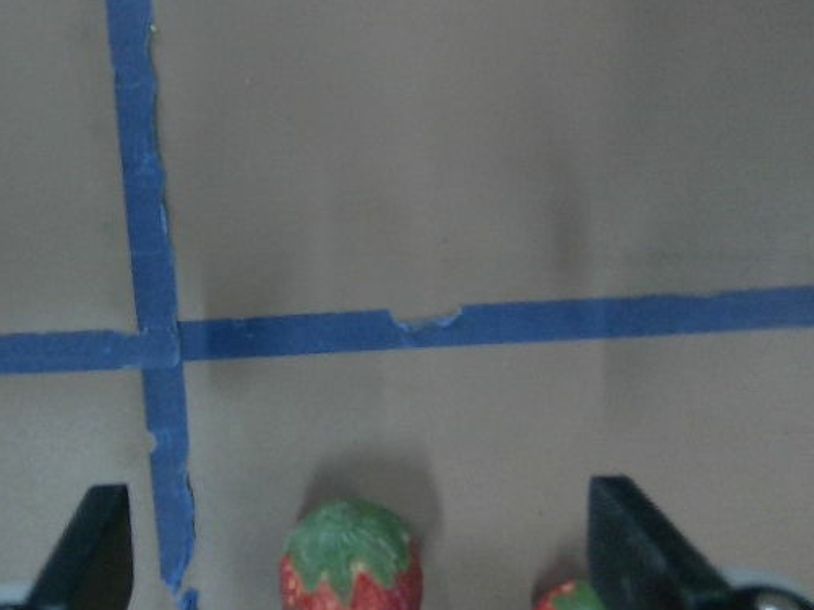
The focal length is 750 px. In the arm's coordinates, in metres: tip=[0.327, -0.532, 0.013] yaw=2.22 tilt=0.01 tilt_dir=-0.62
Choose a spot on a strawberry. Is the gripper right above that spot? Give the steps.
Strawberry: pixel (351, 560)
Where the gripper would land: (350, 460)
Error right in the picture ~ -0.002 m
Error up in the picture ~ -0.014 m
Picture right, in the arm's axes = (cos(yaw), sin(yaw)) = (cos(2.22), sin(2.22)) = (-0.605, 0.797)
Picture up, in the arm's axes = (-sin(yaw), cos(yaw)) = (-0.797, -0.605)
Move = error right * picture right + error up * picture up = -0.002 * (-0.605, 0.797) + (-0.014) * (-0.797, -0.605) = (0.012, 0.007) m
New position = tip + move = (0.327, -0.532) + (0.012, 0.007) = (0.339, -0.525) m
Distance to move = sqrt(0.012**2 + 0.007**2) = 0.014 m
Lined up (within 0.02 m)? 0.014 < 0.02, so yes
